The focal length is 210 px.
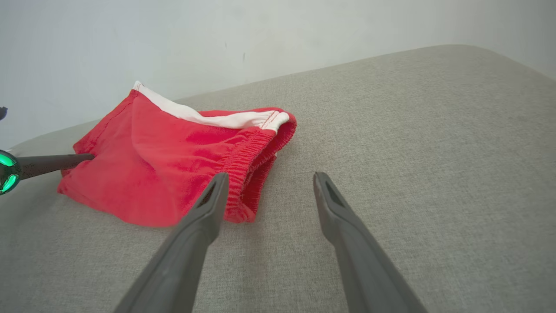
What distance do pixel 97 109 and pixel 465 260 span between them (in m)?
0.801

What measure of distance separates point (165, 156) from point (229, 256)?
90 mm

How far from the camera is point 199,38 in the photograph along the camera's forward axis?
18.74 inches

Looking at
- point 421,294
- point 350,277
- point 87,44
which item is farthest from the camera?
point 87,44

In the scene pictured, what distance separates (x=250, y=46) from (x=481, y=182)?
19.04 inches

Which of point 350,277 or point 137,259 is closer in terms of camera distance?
point 350,277

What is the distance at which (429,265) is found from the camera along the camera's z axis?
12.8cm

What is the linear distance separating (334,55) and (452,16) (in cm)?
26.9

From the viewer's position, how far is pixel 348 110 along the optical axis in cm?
24.2

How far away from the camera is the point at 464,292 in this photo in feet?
0.381

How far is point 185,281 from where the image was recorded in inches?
2.47

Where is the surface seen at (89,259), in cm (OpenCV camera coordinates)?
(-15.8, 8.7, 17.2)

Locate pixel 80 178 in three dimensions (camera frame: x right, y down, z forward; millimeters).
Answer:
(-202, 23, 211)

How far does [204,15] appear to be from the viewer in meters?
0.446

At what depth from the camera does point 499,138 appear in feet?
0.590

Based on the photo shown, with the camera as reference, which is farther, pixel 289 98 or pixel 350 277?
pixel 289 98

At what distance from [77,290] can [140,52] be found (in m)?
0.510

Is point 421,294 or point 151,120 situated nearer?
point 421,294

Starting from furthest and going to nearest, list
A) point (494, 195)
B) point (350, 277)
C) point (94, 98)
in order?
1. point (94, 98)
2. point (494, 195)
3. point (350, 277)

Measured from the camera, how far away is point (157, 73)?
0.525 m

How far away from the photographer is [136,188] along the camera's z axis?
18.8 centimetres

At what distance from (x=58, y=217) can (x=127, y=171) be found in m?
0.096

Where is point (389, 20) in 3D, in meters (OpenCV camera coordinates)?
(0.249, -0.298, 0.459)
